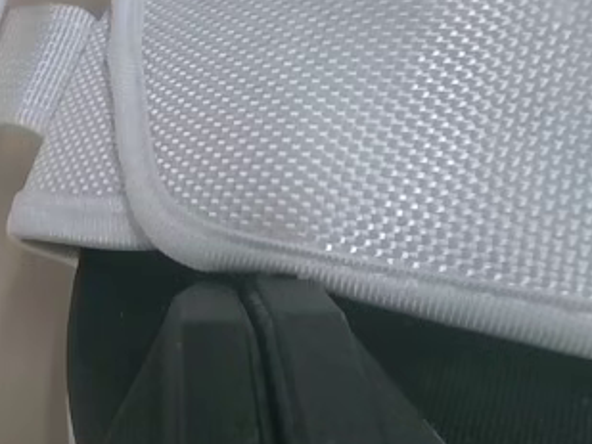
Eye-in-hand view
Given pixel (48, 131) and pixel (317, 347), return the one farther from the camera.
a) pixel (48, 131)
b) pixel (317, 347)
a)
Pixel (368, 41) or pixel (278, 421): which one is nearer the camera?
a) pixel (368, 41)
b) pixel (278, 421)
b)
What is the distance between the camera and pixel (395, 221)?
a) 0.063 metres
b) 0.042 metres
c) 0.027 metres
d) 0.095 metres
d)
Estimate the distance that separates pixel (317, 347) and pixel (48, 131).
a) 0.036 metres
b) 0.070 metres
b)
